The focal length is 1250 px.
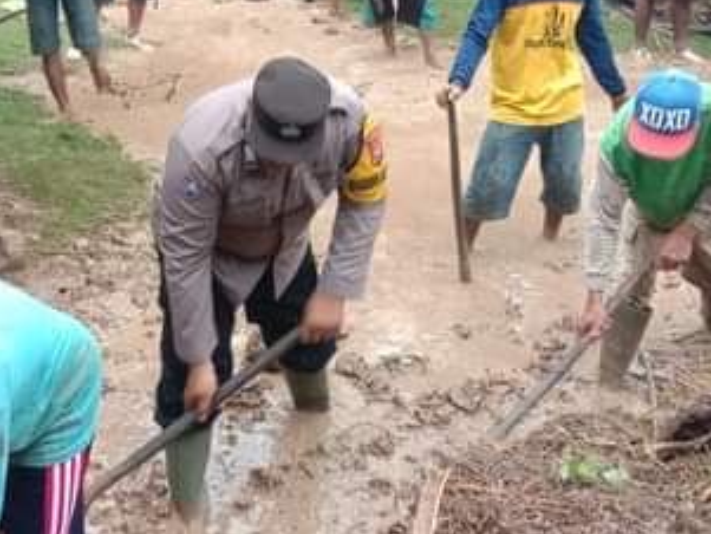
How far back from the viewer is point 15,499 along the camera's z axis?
2888mm

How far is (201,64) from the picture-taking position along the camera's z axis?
28.9 feet

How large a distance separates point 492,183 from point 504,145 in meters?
0.18

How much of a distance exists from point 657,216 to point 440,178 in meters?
2.31

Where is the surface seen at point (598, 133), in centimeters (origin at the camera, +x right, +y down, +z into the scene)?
(143, -79, 741)

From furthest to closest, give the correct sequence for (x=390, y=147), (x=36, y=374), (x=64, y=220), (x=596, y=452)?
(x=390, y=147) > (x=64, y=220) > (x=596, y=452) > (x=36, y=374)

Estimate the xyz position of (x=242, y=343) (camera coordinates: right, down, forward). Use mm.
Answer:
(-471, 315, 5153)

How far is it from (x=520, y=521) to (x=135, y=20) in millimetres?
6622

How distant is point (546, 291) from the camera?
222 inches

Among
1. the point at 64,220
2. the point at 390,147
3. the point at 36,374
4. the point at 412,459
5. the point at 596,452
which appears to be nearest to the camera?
the point at 36,374

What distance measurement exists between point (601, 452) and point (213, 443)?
1434 millimetres

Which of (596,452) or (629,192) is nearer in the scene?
(596,452)

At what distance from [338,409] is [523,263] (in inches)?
63.0

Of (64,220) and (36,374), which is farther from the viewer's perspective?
(64,220)

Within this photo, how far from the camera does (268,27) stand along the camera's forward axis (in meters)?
9.78

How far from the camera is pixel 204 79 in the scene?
848 cm

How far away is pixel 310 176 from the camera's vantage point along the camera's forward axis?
3.46 metres

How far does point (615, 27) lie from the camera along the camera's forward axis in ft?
31.0

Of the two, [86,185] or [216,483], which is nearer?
[216,483]

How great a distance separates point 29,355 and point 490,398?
247cm

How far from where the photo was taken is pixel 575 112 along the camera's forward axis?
5.57 meters

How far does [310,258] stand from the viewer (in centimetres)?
411

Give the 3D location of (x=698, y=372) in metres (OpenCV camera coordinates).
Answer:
(1.33, 0.41, 5.00)
